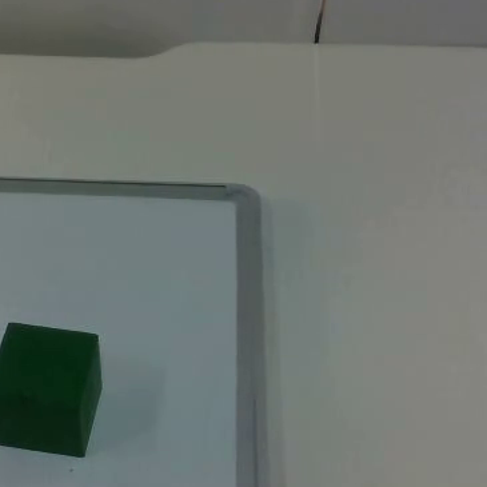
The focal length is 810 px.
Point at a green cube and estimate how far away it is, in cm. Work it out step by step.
Pixel: (44, 388)
Opposite edges: (33, 449), (52, 327)
Size in the image = sqrt((52 - 33)^2 + (449 - 327)^2) = 123 px
Real size: about 6.5 cm
Distance from the camera = focal length * real size / size in the image = 810 * 6.5 / 123 = 42.8 cm
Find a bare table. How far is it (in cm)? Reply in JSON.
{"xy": [408, 326], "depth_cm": 48.8}
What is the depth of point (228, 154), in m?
0.61
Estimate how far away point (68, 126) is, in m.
0.64
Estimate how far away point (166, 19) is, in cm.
72.1
